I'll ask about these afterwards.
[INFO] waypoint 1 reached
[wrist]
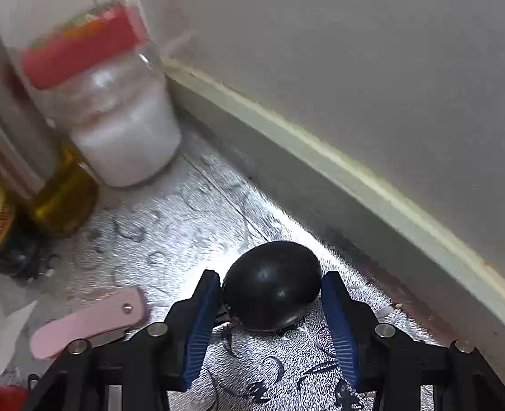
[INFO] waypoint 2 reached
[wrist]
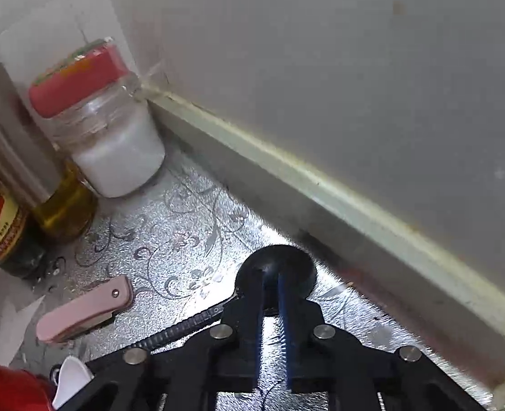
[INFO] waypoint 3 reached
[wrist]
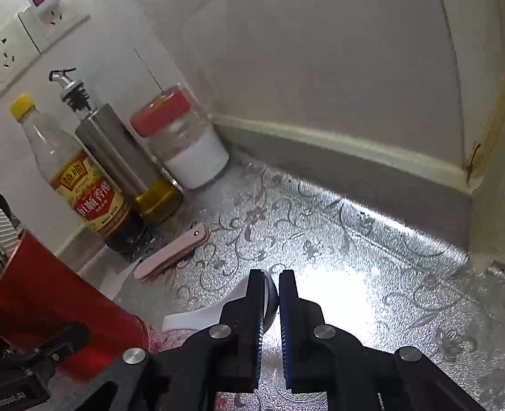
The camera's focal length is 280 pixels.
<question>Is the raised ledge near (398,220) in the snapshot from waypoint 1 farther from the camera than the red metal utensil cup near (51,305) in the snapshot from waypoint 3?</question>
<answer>No</answer>
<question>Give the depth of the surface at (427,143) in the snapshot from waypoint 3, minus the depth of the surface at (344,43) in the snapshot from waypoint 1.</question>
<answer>0.05m</answer>
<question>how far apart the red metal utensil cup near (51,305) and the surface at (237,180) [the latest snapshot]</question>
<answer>0.24m</answer>
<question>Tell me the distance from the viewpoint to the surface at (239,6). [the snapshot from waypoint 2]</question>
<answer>0.10m</answer>
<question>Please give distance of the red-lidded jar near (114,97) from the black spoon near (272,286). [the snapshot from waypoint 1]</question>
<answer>0.14m</answer>
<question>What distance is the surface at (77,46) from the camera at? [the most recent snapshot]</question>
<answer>0.29m</answer>
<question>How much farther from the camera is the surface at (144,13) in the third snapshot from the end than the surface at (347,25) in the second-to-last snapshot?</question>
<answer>0.12m</answer>
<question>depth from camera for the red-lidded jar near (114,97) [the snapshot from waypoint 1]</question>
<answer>0.15m</answer>
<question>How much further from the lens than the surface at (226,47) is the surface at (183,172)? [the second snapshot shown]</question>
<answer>0.11m</answer>
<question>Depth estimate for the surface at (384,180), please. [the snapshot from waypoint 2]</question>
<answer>0.10m</answer>
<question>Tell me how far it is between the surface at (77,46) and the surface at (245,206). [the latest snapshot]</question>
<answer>0.32m</answer>
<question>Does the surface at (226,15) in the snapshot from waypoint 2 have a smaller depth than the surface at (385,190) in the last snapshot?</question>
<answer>Yes</answer>
